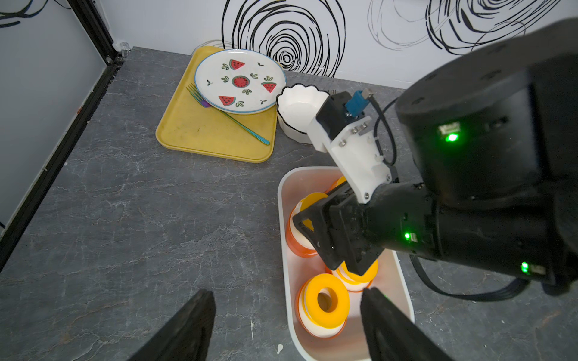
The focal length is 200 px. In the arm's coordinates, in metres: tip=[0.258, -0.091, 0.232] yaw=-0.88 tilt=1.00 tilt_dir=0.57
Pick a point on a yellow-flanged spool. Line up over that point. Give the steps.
Yellow-flanged spool: at (322, 300)
Spot straight below the gripper: (257, 302)
Gap right in the picture ≈ 0.085 m
Gap up in the picture ≈ 0.002 m
Picture right, in the arm's axes = (cos(yaw), sin(yaw)) = (cos(-0.88), sin(-0.88)) = (0.637, -0.771)
Picture up, in the arm's axes = (-sin(yaw), cos(yaw)) = (0.771, 0.637)
Move = gap right × picture right + gap up × picture up = 0.085 × (0.637, -0.771) + 0.002 × (0.771, 0.637) = (0.056, -0.064) m
Target = tip + move = (0.258, -0.091) + (0.056, -0.064) = (0.314, -0.155) m
Length of the move = √(0.056² + (-0.064)²) = 0.085 m
Lined up already (within 0.02 m)? 0.085 ≥ 0.02, so no
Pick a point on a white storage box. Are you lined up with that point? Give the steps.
White storage box: at (303, 181)
Spot straight below the gripper: (257, 302)
Gap right in the picture ≈ 0.065 m
Gap up in the picture ≈ 0.172 m
Picture right, in the arm's axes = (cos(yaw), sin(yaw)) = (cos(-0.88), sin(-0.88)) = (0.637, -0.771)
Picture up, in the arm's axes = (-sin(yaw), cos(yaw)) = (0.771, 0.637)
Move = gap right × picture right + gap up × picture up = 0.065 × (0.637, -0.771) + 0.172 × (0.771, 0.637) = (0.174, 0.059) m
Target = tip + move = (0.258, -0.091) + (0.174, 0.059) = (0.432, -0.032) m
Length of the move = √(0.174² + 0.059²) = 0.184 m
Lined up (within 0.02 m)? 0.184 ≥ 0.02, so no
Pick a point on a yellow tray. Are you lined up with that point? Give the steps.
Yellow tray: at (195, 129)
Spot straight below the gripper: (257, 302)
Gap right in the picture ≈ -0.145 m
Gap up in the picture ≈ 0.285 m
Picture right, in the arm's axes = (cos(yaw), sin(yaw)) = (cos(-0.88), sin(-0.88)) = (0.637, -0.771)
Picture up, in the arm's axes = (-sin(yaw), cos(yaw)) = (0.771, 0.637)
Move = gap right × picture right + gap up × picture up = -0.145 × (0.637, -0.771) + 0.285 × (0.771, 0.637) = (0.127, 0.293) m
Target = tip + move = (0.258, -0.091) + (0.127, 0.293) = (0.385, 0.202) m
Length of the move = √(0.127² + 0.293²) = 0.319 m
Lined up (within 0.02 m)? 0.319 ≥ 0.02, so no
